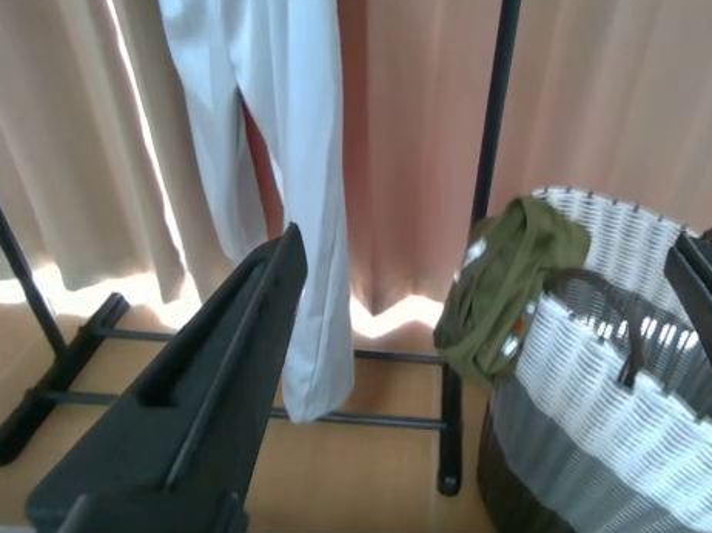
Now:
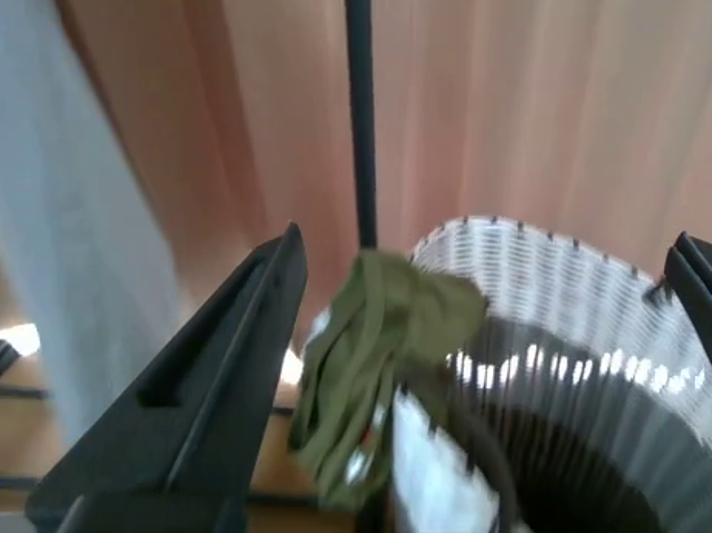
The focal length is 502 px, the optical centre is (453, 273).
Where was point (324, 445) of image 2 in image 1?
[481, 337]
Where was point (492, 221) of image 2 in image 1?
[567, 189]
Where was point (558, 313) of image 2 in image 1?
[614, 265]
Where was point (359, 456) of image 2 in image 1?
[514, 339]
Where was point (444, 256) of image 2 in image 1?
hidden
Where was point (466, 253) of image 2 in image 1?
hidden
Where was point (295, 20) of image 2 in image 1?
[413, 28]
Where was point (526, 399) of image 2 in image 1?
hidden
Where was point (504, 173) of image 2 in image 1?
[559, 157]
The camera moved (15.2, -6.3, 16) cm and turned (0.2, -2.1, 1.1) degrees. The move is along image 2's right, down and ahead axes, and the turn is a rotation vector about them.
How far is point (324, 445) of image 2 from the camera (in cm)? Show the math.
In image 1: (481, 337)
Lens distortion: small
Without the rotation = (481, 337) rotated by (-0.2, 2.1, -1.1) degrees = (501, 338)
Disparity in x = 501 − 324 = 177 px
Pixels from centre = 501 − 453 = 48 px
Depth = (focal length × move right − pixels from centre × move ahead) / disparity = (502 × 15.2 − 48 × 16) / 177 = (7630.4 − 768) / 177 = 6862.4 / 177 = 38.8 cm
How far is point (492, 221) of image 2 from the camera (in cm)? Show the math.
In image 1: (567, 189)
Lens distortion: small
Without the rotation = (567, 189) rotated by (-0.2, 2.1, -1.1) degrees = (585, 188)
Disparity in x = 585 − 492 = 93 px
Pixels from centre = 585 − 453 = 132 px
Depth = (focal length × move right − pixels from centre × move ahead) / disparity = (502 × 15.2 − 132 × 16) / 93 = (7630.4 − 2112) / 93 = 5518.4 / 93 = 59.3 cm
